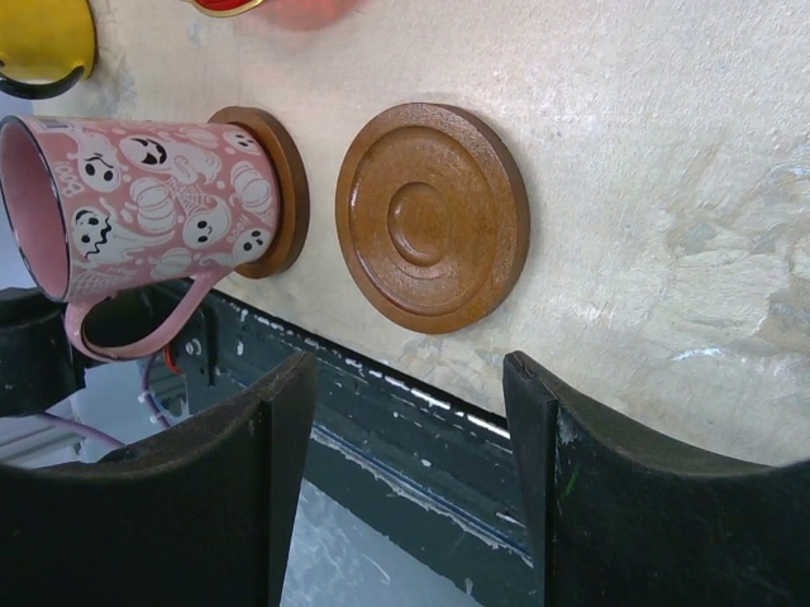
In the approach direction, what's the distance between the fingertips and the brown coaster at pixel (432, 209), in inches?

4.1 in

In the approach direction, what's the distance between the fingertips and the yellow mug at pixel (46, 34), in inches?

12.8 in

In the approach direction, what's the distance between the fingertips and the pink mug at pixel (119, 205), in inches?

3.8 in

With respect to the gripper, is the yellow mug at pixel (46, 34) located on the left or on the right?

Left

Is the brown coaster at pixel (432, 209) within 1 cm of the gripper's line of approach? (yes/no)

No

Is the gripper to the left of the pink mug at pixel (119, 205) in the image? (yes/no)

No

